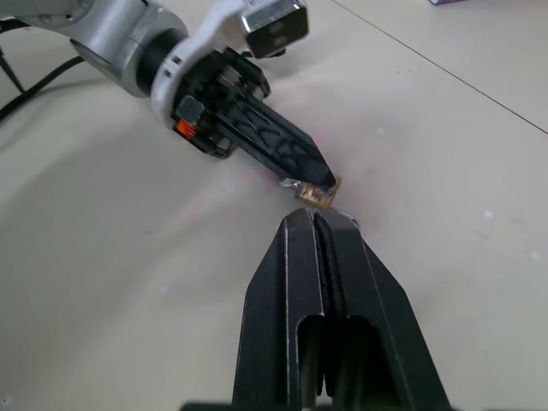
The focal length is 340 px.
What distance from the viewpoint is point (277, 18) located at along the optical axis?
190mm

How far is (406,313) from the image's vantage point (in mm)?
63

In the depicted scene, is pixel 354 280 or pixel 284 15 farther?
pixel 284 15

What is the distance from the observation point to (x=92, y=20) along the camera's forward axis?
19.2 cm

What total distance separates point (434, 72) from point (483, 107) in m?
0.05

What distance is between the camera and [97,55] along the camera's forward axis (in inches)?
7.83

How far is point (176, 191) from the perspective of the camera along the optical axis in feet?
0.73

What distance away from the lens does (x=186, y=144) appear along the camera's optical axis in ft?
0.80

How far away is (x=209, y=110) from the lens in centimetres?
19.4

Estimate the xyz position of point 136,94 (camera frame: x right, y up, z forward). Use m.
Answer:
(-0.089, 0.074, 0.225)

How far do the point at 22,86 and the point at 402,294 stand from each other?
333 mm

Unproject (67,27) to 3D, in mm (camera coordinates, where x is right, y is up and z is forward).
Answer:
(-117, 102, 192)

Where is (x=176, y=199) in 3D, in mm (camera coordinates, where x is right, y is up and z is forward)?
(-61, 4, 221)

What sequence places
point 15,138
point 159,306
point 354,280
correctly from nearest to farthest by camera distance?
point 354,280
point 159,306
point 15,138

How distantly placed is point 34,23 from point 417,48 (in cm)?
30.5

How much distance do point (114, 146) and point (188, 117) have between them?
8.5 cm

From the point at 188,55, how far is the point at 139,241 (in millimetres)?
113

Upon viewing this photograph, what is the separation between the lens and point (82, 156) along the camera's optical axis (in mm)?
240

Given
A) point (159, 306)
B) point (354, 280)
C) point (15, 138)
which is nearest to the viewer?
point (354, 280)

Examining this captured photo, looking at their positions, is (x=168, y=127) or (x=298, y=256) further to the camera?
(x=168, y=127)

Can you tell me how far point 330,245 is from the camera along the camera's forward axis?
0.07 meters
